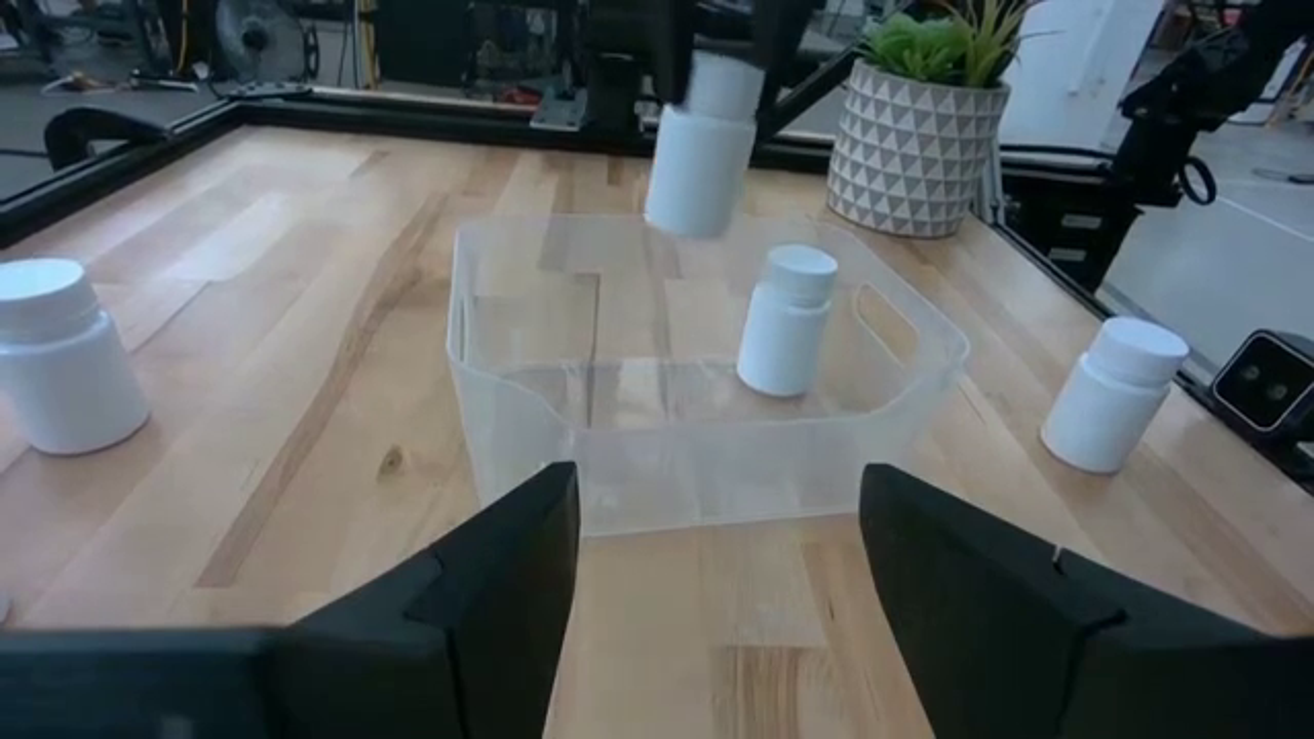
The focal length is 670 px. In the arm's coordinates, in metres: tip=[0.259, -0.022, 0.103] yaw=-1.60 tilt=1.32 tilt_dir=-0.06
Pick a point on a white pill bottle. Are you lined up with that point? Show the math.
White pill bottle: pixel (699, 161)
Where the gripper would land if lowered vertically: below the image
Error right in the image ≈ 0.004 m
Error up in the image ≈ 0.190 m
Image right, in the arm's axes = (cos(yaw), sin(yaw)) = (cos(-1.60), sin(-1.60)) = (-0.029, -1.000)
Image up, in the arm's axes = (-sin(yaw), cos(yaw)) = (1.000, -0.029)
Move = error right * image right + error up * image up = 0.004 * (-0.029, -1.000) + 0.190 * (1.000, -0.029) = (0.190, -0.010) m
New position = tip + move = (0.259, -0.022) + (0.190, -0.010) = (0.449, -0.032) m
Distance to move = sqrt(0.190^2 + (-0.010)^2) = 0.190 m
Lined up (within 0.02 m)? 0.190 >= 0.02, so no
